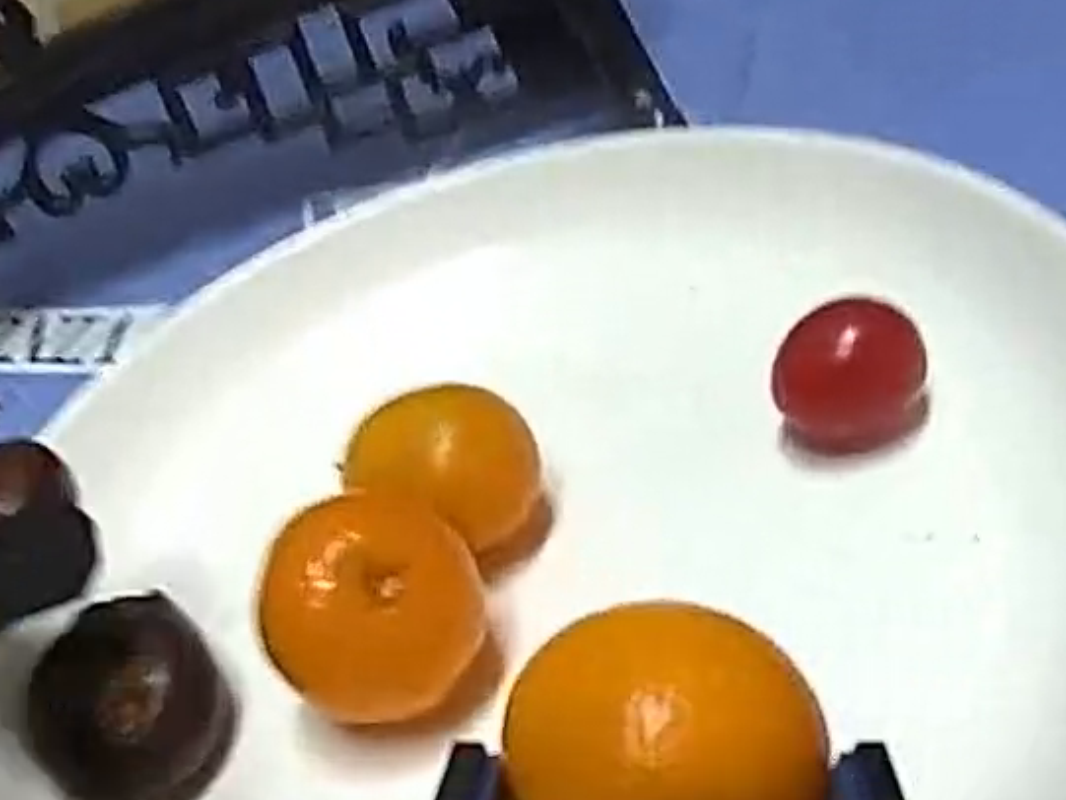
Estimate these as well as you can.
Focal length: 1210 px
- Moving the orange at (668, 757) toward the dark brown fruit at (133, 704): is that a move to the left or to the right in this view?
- Left.
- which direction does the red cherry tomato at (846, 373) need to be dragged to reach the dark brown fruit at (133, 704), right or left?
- Left.
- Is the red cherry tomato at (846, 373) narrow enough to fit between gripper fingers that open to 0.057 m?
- Yes.
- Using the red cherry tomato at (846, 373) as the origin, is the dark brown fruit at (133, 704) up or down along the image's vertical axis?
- Down.
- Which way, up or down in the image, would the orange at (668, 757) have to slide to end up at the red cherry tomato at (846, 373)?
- Up.
